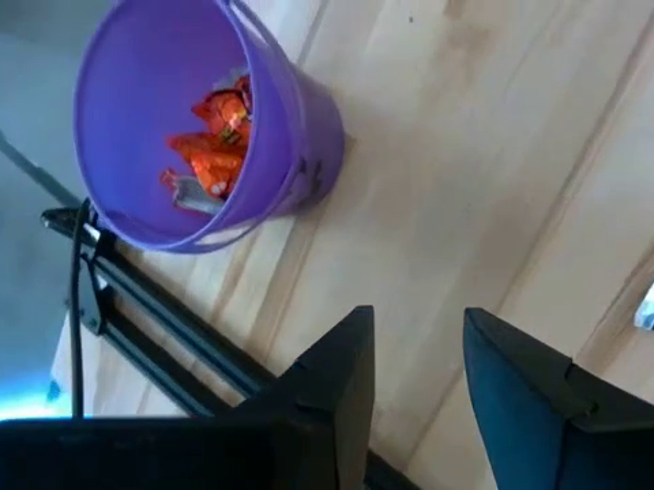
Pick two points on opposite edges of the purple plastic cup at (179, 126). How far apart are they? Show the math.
True span ≈ 16.6 cm
Edges: (75, 126), (341, 126)
Span in pixels = 341 − 75 = 266 px
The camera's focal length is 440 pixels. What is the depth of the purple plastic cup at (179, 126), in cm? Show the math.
Depth = focal length × true span / span in pixels = 440 × 16.6 / 266 = 27.5 cm
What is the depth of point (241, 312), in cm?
37.6
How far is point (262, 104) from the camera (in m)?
0.214
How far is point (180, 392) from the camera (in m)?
0.388
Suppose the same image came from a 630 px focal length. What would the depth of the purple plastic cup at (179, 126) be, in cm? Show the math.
Depth = focal length × true span / span in pixels = 630 × 16.6 / 266 = 39.3 cm
